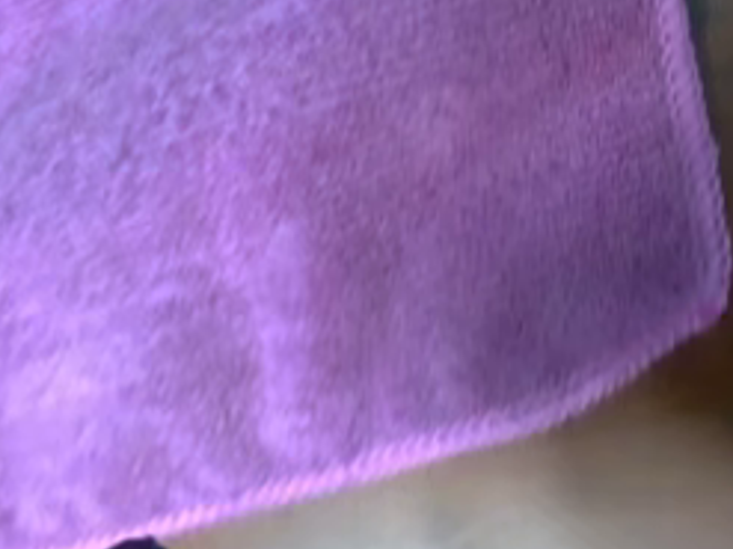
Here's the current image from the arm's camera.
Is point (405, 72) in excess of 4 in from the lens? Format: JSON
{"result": true}
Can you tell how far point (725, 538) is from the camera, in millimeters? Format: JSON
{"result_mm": 134}
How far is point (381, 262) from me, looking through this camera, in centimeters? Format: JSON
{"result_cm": 15.1}
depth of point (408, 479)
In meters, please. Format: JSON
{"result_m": 0.152}
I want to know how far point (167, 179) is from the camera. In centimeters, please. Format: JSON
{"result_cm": 15.6}
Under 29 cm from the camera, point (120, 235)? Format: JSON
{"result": true}
